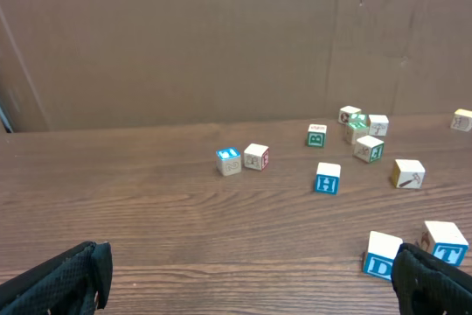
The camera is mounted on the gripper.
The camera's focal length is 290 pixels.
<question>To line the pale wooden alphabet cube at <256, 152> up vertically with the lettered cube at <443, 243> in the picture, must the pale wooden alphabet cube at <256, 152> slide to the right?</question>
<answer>Yes.</answer>
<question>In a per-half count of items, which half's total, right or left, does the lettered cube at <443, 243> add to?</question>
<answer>Right.</answer>
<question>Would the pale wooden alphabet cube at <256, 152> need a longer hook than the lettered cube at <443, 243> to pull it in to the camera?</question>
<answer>Yes.</answer>
